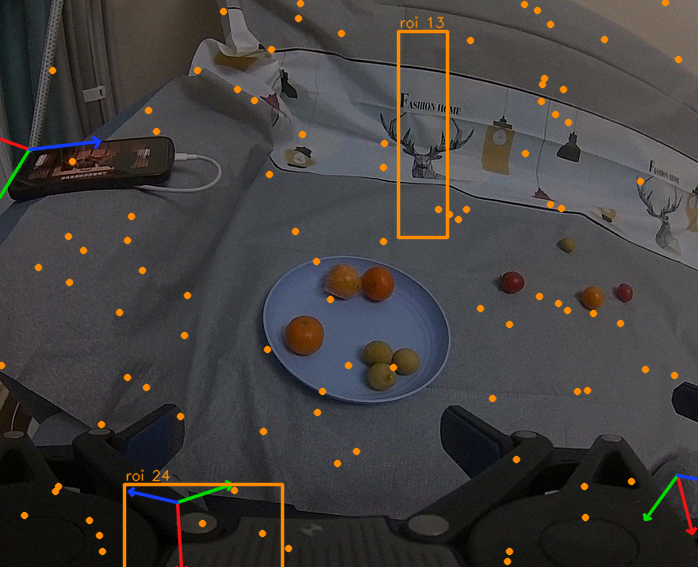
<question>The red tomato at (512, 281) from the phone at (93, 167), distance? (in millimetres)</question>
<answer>507</answer>
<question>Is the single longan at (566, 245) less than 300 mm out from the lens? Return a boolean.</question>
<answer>false</answer>
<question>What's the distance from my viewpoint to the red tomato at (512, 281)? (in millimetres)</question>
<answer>504</answer>
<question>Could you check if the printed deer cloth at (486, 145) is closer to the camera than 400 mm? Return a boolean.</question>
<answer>false</answer>
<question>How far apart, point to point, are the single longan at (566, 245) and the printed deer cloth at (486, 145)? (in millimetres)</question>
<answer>265</answer>
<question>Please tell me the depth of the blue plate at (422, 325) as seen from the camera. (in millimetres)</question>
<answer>433</answer>
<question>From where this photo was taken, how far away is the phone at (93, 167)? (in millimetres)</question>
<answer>290</answer>
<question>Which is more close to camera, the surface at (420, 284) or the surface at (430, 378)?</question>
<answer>surface at (430, 378)</answer>
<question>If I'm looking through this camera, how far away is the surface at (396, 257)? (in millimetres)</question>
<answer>530</answer>
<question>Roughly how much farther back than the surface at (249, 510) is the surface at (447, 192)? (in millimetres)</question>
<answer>379</answer>
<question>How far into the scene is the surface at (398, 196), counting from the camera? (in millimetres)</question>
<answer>628</answer>
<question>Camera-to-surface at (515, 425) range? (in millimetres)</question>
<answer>365</answer>
